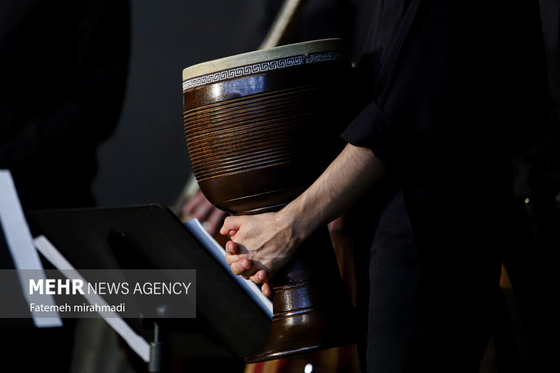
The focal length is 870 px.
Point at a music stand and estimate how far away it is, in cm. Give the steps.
Position in the image: (163, 252)
Edges: (33, 211), (264, 339)
Size in pixels = √((264 - 33)² + (339 - 211)²) = 264 px
Actual size ≈ 42.2 cm
Depth = focal length · actual size / size in pixels = 870 · 42.2 / 264 = 139.1 cm
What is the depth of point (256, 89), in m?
1.097
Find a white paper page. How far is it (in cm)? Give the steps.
Position in the image: (94, 297)
Edges: (37, 237), (149, 360)
Size in pixels = √((149 - 37)² + (360 - 237)²) = 166 px
Actual size ≈ 29.2 cm
Depth = focal length · actual size / size in pixels = 870 · 29.2 / 166 = 153.0 cm
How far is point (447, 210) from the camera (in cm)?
105.6
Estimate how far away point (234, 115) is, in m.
1.105
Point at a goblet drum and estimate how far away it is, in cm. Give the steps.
Position in the image: (274, 165)
Edges: (254, 53), (310, 350)
Size in pixels = √((310 - 254)² + (350 - 53)²) = 302 px
Actual size ≈ 38.9 cm
Depth = focal length · actual size / size in pixels = 870 · 38.9 / 302 = 112.1 cm
